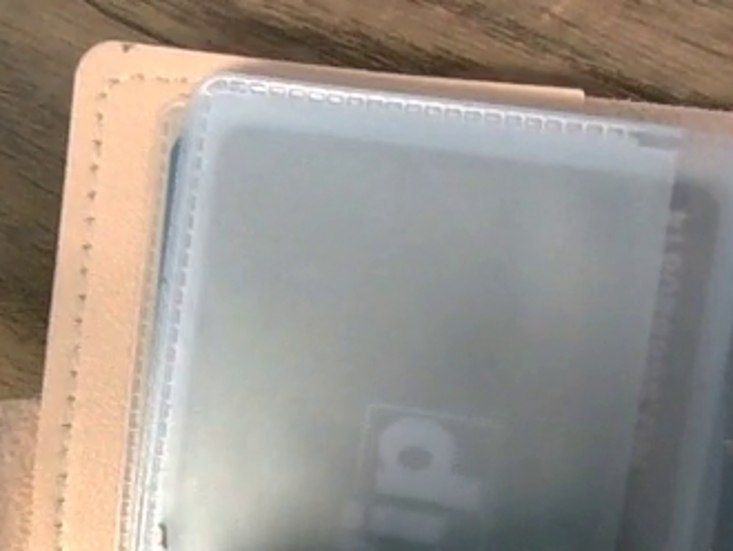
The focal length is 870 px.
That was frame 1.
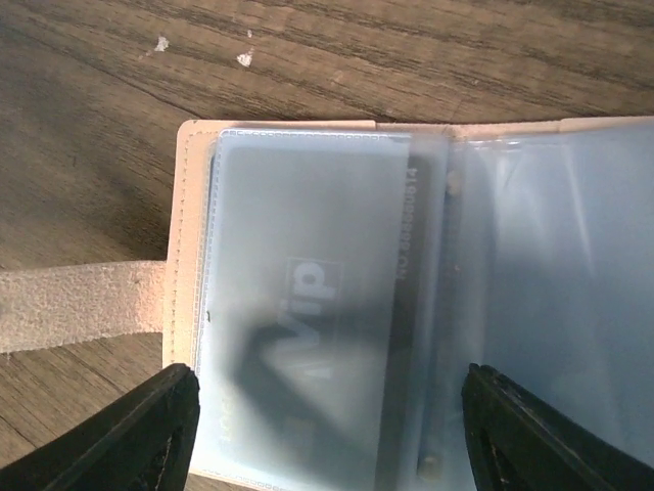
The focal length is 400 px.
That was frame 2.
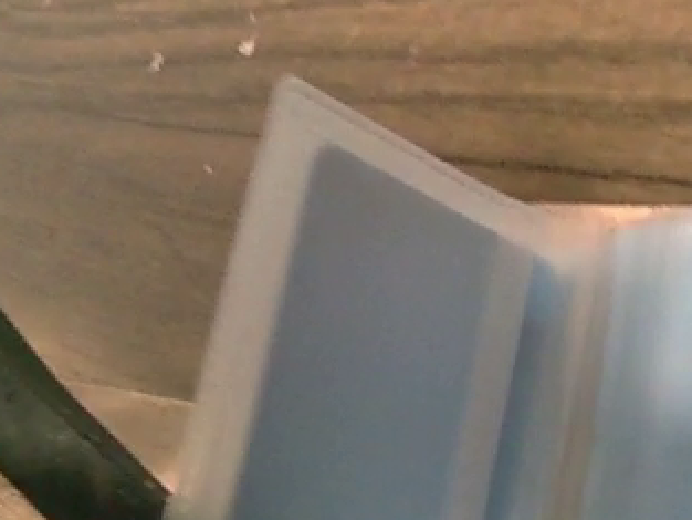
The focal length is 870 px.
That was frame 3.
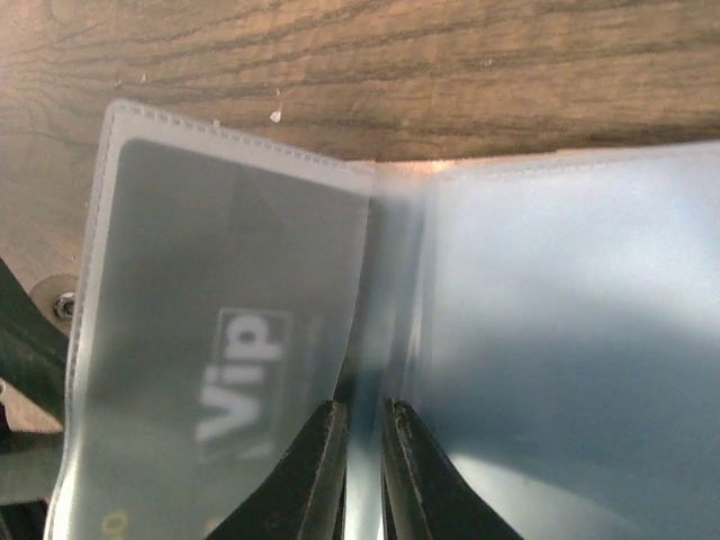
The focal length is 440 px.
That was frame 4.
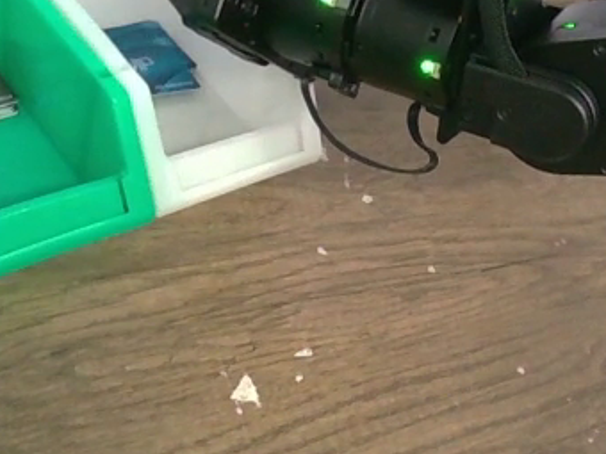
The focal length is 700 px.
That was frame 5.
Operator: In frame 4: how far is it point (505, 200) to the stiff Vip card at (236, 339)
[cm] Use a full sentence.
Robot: distance from point (505, 200) to the stiff Vip card at (236, 339) is roughly 5.9cm
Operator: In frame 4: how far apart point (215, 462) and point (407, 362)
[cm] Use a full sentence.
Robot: A straight line from point (215, 462) to point (407, 362) would be 4.4cm long.
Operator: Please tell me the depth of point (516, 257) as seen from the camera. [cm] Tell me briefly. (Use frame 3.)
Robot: Point (516, 257) sits 13.4cm from the camera.
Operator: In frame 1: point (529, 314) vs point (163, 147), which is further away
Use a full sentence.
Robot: Of point (529, 314) and point (163, 147), the one with the larger depth is point (163, 147).
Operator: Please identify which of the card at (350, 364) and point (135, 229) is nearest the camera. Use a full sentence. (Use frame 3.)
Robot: Comparing the card at (350, 364) with point (135, 229), the nearer to the camera is the card at (350, 364).
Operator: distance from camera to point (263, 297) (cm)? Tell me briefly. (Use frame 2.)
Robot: The depth of point (263, 297) is 10.6cm.
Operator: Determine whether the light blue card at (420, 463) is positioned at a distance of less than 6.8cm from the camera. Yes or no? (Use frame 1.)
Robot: No
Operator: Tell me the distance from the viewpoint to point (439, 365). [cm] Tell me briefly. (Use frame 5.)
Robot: Measured from the camera, point (439, 365) is 40.6cm away.
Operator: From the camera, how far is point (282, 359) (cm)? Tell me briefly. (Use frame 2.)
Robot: Point (282, 359) is at a depth of 10.5cm.
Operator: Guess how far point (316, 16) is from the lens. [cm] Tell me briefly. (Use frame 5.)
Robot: The scene depth at point (316, 16) is 33.3cm.
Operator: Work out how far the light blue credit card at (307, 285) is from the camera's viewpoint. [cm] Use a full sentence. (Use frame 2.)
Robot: The light blue credit card at (307, 285) sits 10.3cm from the camera.
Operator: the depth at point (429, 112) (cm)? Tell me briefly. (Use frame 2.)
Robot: The range from the camera to point (429, 112) is 10.6cm.
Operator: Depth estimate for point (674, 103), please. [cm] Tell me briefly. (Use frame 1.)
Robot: Point (674, 103) is at a depth of 10.1cm.
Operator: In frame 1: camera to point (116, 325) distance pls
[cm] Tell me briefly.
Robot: Point (116, 325) sits 11.3cm from the camera.
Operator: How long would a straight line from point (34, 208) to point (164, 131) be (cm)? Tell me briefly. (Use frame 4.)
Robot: distance from point (34, 208) to point (164, 131) is roughly 26.3cm
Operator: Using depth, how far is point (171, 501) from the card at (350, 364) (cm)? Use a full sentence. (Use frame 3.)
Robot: The actual distance between point (171, 501) and the card at (350, 364) is close to 2.9cm.
